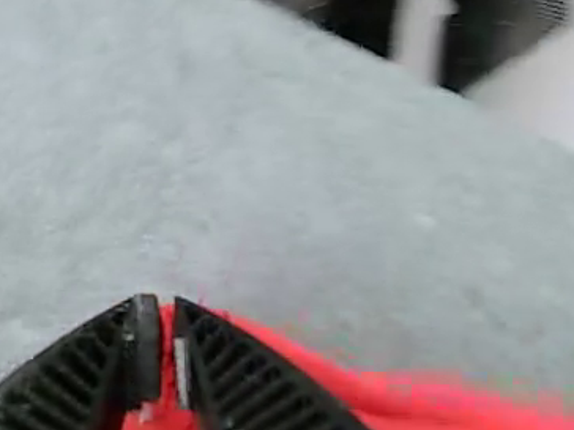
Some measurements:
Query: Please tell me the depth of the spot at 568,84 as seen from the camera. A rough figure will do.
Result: Roughly 38 inches from the viewpoint.
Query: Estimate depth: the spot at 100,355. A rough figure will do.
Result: Looks like 5 inches.
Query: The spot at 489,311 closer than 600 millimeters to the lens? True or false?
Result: true
